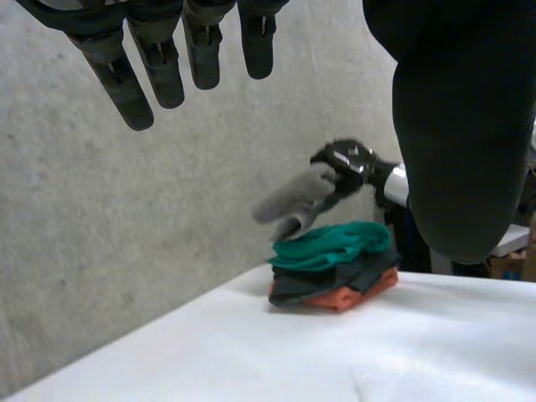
The length of the teal cloth is about 24.9 centimetres.
The estimated depth of the teal cloth from the camera is 60.9 centimetres.
